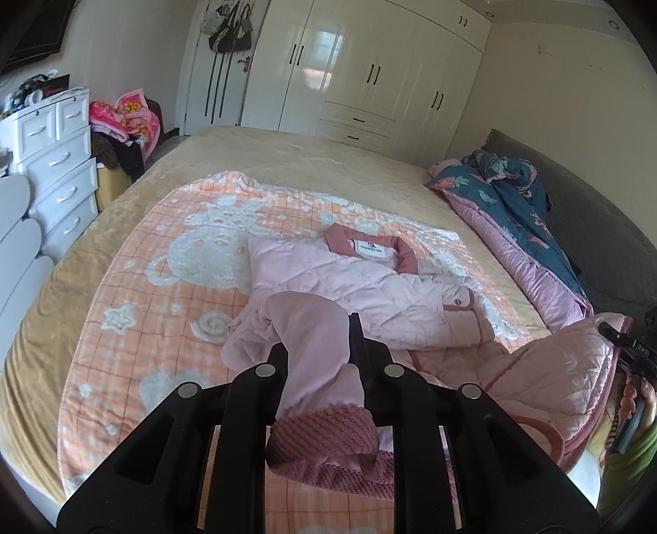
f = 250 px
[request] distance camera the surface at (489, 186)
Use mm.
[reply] Estimated at 1187 mm.
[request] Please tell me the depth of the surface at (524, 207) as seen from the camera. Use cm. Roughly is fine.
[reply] Around 100 cm.
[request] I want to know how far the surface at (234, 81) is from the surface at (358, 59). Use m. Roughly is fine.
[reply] They're about 1.41 m apart.
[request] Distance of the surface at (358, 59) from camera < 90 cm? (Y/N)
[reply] N.
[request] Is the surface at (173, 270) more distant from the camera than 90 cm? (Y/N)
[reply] N.
